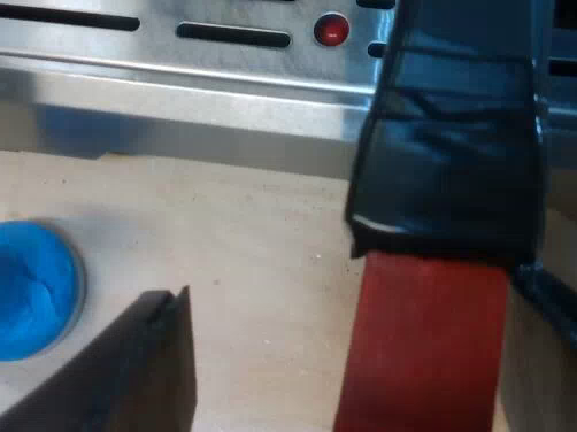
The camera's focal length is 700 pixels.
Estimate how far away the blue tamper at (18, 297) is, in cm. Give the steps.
Real span ≈ 5.0 cm
Edges: (18, 221), (18, 360)
Span in pixels = 360 - 221 = 139 px
Distance from the camera = focal length × real span / span in pixels = 700 × 5.0 / 139 = 25.2 cm
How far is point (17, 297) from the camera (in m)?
0.242
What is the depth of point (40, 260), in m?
0.252
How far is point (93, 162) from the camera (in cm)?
27.6
